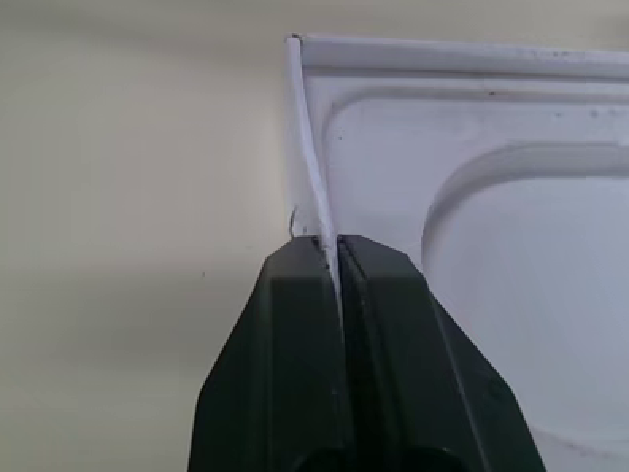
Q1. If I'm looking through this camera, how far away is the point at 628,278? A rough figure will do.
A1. 121 mm

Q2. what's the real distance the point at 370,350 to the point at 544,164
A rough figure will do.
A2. 73 mm

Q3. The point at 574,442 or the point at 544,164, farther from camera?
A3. the point at 544,164

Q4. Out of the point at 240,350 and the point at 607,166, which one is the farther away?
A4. the point at 607,166

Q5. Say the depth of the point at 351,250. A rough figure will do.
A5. 85 mm

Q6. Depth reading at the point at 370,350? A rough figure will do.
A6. 69 mm

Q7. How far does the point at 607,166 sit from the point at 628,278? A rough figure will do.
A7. 24 mm

